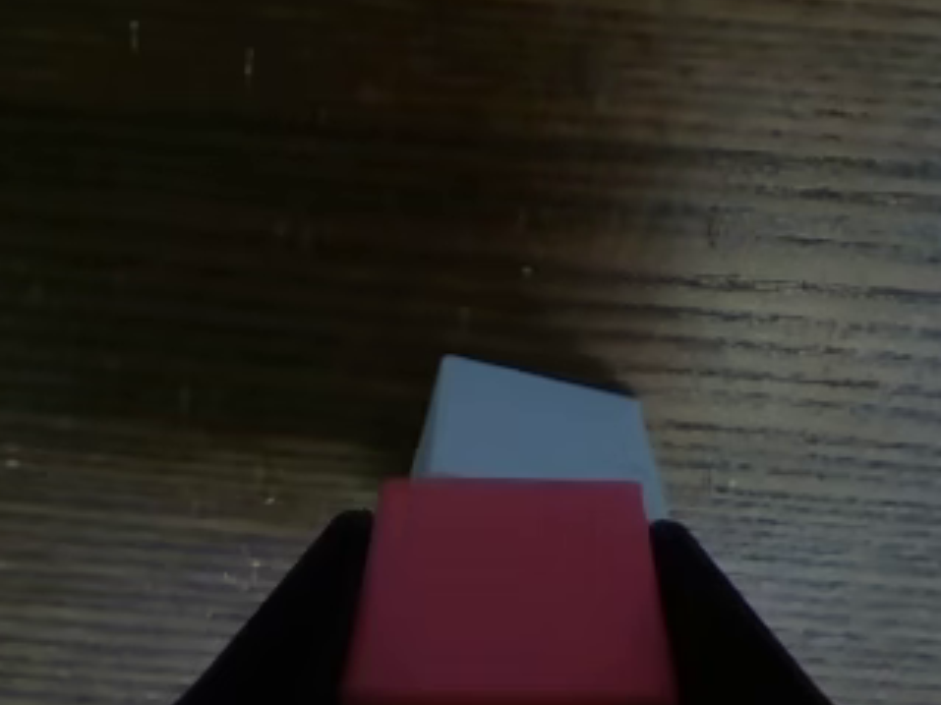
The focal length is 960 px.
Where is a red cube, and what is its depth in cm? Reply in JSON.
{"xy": [508, 650], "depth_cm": 7.3}
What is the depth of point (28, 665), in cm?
13.4
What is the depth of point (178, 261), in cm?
11.6
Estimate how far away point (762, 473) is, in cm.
12.6
